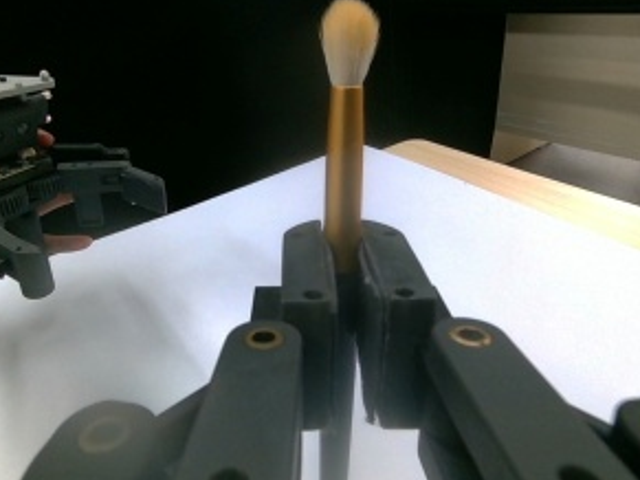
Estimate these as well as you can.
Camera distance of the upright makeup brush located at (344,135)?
9.1 cm from the camera.
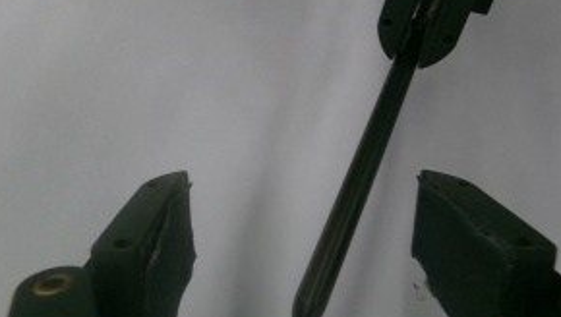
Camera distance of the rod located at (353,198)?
11.3 cm from the camera.
